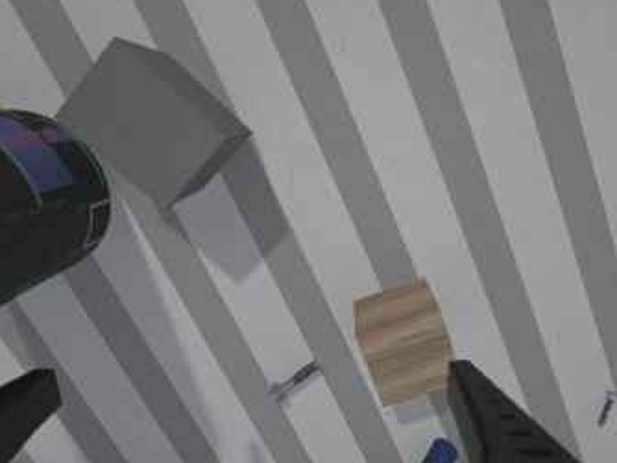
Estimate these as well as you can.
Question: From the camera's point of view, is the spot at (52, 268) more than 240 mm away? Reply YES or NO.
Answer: NO

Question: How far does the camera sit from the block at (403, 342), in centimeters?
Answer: 16.9 cm

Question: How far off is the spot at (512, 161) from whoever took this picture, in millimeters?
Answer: 181 mm

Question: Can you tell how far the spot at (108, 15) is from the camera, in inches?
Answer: 7.1 in

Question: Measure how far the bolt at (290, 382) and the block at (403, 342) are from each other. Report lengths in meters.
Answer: 0.064 m

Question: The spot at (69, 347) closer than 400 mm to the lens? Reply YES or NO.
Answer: YES

